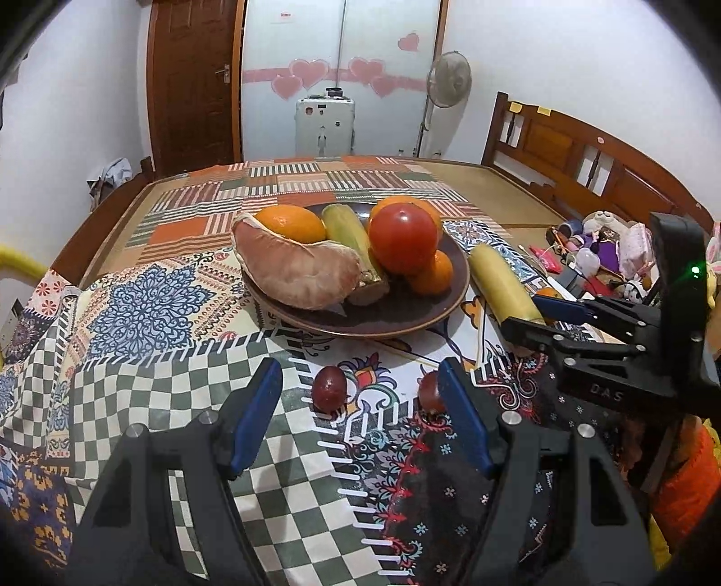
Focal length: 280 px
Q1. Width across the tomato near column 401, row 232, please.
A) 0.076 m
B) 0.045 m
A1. B

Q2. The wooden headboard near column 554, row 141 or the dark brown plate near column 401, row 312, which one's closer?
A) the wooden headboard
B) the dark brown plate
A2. B

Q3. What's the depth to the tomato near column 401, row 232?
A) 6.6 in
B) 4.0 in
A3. A

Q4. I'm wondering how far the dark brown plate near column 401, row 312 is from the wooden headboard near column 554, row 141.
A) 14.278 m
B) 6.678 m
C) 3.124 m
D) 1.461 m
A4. D

